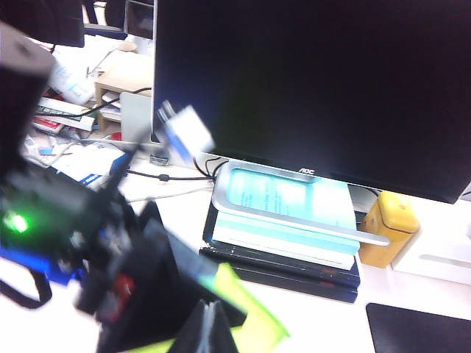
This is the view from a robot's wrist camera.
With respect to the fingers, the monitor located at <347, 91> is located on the right.
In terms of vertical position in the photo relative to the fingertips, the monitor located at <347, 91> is further up.
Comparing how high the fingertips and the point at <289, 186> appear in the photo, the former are lower.
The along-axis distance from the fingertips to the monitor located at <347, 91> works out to 15.9in.
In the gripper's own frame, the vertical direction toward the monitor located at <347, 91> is down.
